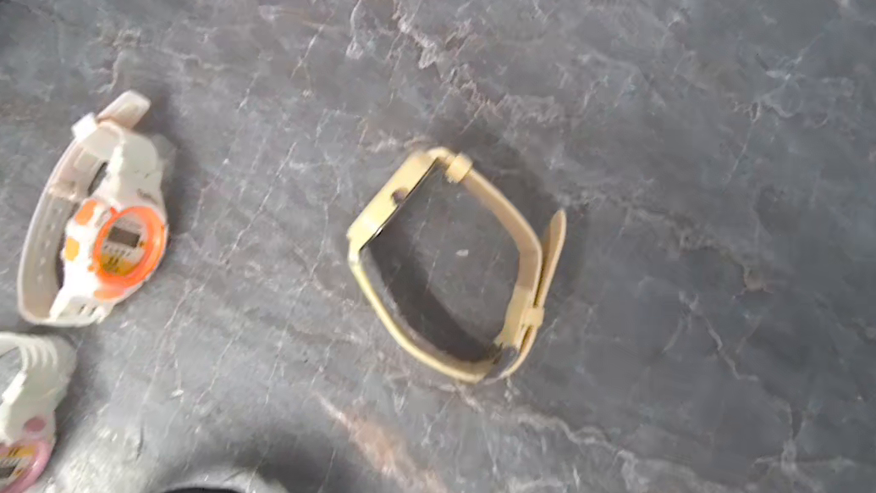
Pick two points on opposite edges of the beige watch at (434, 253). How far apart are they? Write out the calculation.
Physical size ~ 6.2 cm
Opposite edges: (361, 213), (542, 314)
Apparent size = sqrt((542 - 361)**2 + (314 - 213)**2) = 207 px
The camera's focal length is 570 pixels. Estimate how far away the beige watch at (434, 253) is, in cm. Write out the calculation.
Depth = focal length * physical size / apparent size = 570 * 6.2 / 207 = 17.1 cm
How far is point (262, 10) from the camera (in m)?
0.20
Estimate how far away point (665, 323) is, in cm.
18.5
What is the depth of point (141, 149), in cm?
18.5
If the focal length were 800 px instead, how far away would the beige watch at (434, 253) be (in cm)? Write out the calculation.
Depth = focal length * physical size / apparent size = 800 * 6.2 / 207 = 24.0 cm
